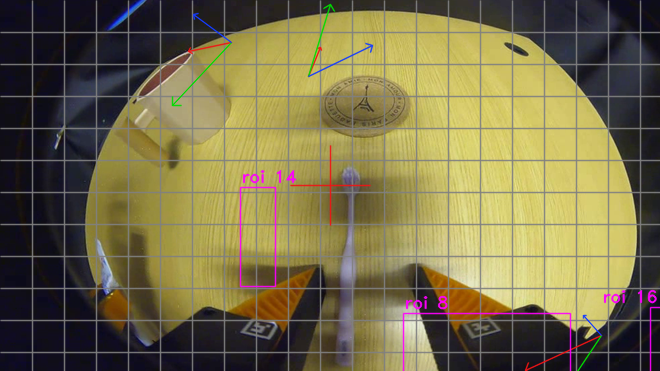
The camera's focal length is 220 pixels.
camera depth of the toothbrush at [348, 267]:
145 mm
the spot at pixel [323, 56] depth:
250 mm
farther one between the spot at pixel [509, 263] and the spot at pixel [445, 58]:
The spot at pixel [445, 58]
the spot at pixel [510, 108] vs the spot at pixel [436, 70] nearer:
The spot at pixel [510, 108]
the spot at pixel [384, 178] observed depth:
168 mm
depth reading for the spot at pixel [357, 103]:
203 mm
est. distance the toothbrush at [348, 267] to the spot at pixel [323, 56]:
289 mm
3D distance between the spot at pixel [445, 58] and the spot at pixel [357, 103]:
168 mm
